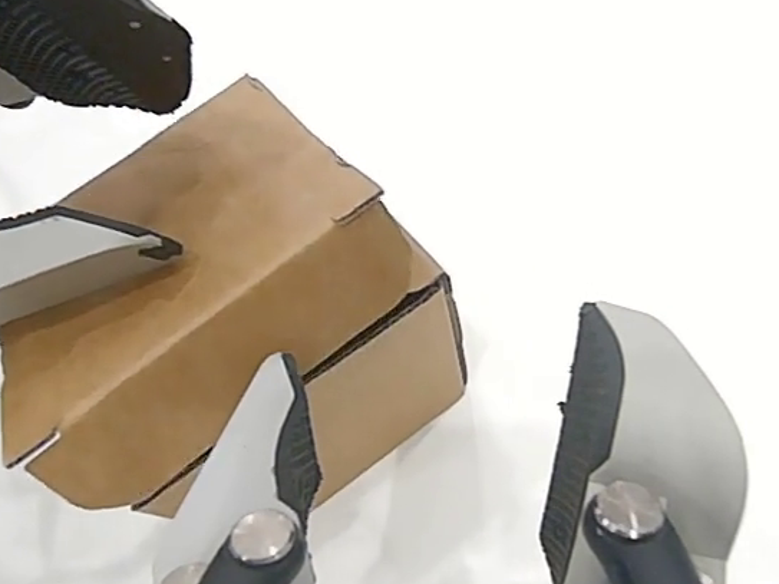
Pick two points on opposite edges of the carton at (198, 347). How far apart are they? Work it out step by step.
Physical span ≈ 8.8 cm
Edge pixels: (32, 474), (385, 205)
Apparent span = √((385 - 32)² + (474 - 205)²) = 444 px
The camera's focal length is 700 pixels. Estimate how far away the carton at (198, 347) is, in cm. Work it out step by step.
Distance from the camera = focal length · physical span / apparent span = 700 · 8.8 / 444 = 13.9 cm
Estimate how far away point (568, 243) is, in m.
0.245
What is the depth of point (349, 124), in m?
0.272
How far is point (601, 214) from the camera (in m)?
0.248
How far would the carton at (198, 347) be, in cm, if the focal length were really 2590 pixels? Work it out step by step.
Distance from the camera = focal length · physical span / apparent span = 2590 · 8.8 / 444 = 51.3 cm
